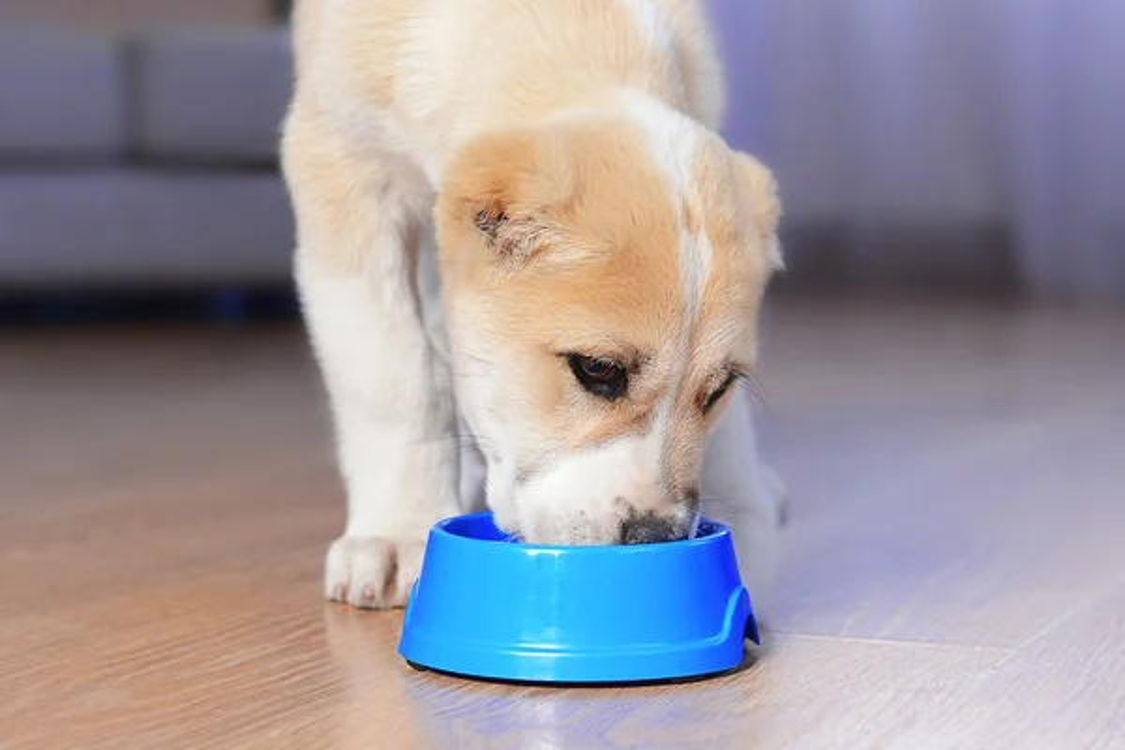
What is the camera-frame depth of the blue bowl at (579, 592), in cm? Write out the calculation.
Edge pixels: (405, 606), (754, 617)
Physical span parallel to the image plane ≈ 15.8 cm
Span in the image = sqrt((754 - 405)^2 + (617 - 606)^2) = 349 px
Focal length ≈ 2850 px
Distance = focal length * physical span / span in the image = 2850 * 15.8 / 349 = 129.0 cm
